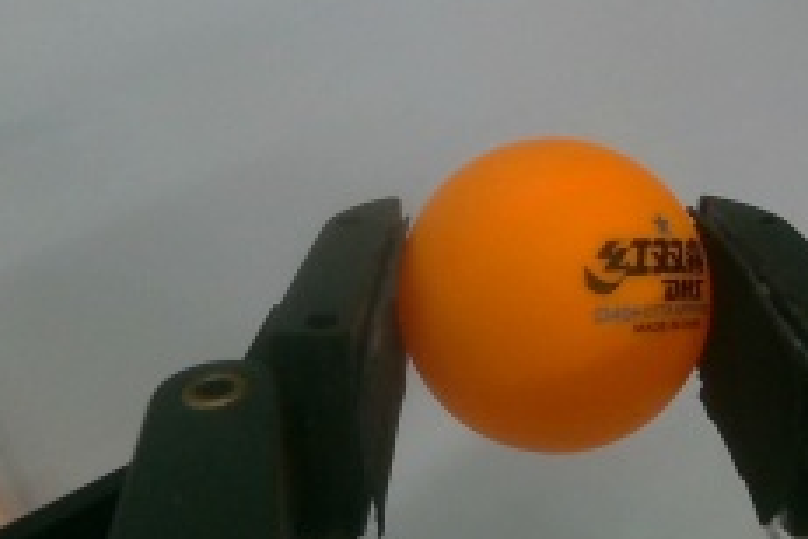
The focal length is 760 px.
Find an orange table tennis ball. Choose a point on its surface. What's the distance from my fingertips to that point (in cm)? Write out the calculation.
Where the fingertips would meet: pixel (540, 264), depth: about 11.4 cm
Orange table tennis ball: pixel (554, 292), depth: about 7.1 cm
Forward = object depth - fingertip depth = 7.1 - 11.4 = -4.3 cm
Right of the fingertips: about -0.2 cm
Down from the fingertips: about 0.0 cm
Straight-line distance = sqrt(forward^2 + right^2 + down^2) = sqrt((-4.3)^2 + (-0.2)^2 + 0.0^2) = 4.3 cm
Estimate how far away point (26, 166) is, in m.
0.20
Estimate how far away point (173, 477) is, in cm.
5.7
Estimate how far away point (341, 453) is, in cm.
7.1
